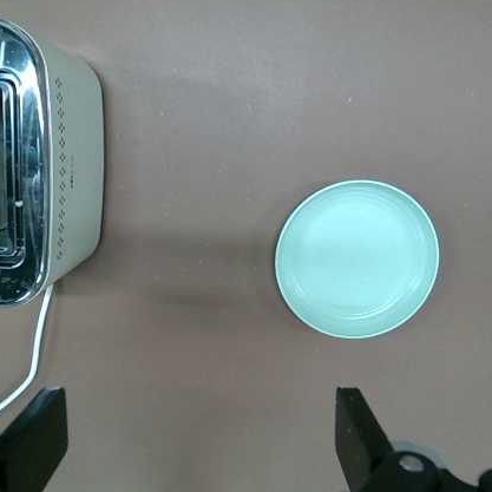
Prompt: In standard image coordinates, is the x value of the toaster greater than half the image width?
Response: No

Prompt: If the image centre were the origin and the x-axis pointed left, would the toaster's x value be positive or negative?
Response: Positive

